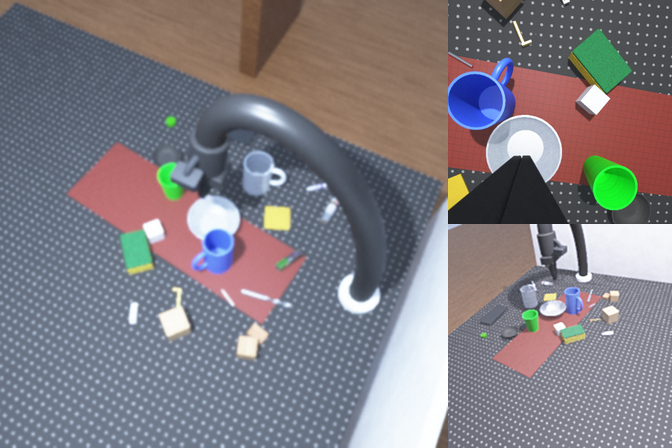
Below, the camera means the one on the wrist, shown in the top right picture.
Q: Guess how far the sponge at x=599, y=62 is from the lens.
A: 28.5 centimeters
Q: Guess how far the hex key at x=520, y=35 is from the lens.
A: 29.4 centimeters
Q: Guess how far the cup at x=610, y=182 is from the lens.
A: 30.0 centimeters
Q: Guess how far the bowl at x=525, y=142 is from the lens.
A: 30.1 centimeters
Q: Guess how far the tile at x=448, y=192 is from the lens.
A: 28.5 centimeters
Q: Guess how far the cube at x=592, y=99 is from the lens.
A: 28.5 centimeters
